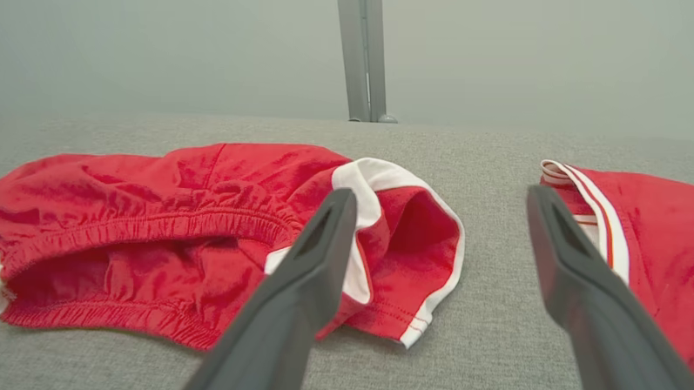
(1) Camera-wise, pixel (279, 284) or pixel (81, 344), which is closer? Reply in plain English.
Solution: Looks like pixel (279, 284).
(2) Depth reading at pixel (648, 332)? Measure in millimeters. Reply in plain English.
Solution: The depth is 62 mm.
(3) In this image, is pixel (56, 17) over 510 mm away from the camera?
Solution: yes
